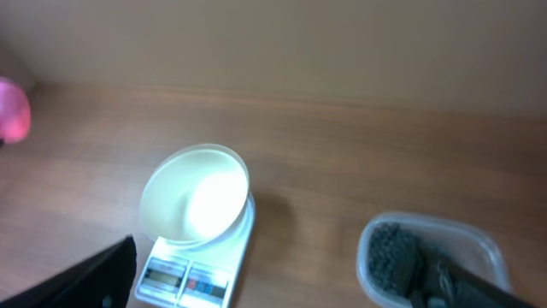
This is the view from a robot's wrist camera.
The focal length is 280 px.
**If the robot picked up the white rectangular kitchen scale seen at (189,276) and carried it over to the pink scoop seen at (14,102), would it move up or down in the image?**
Up.

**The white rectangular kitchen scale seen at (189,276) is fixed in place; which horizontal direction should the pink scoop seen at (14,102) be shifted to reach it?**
Right.

